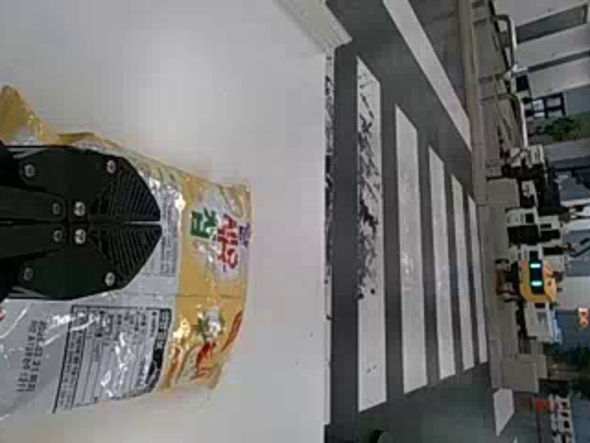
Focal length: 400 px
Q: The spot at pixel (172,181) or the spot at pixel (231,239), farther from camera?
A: spot at pixel (231,239)
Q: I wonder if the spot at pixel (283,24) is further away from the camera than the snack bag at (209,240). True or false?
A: true
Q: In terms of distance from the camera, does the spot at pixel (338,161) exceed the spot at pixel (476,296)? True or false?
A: false
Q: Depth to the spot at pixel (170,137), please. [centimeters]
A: 36.4
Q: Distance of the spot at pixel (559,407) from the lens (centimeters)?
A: 1106.7
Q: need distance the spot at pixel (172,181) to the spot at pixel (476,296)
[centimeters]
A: 566.8
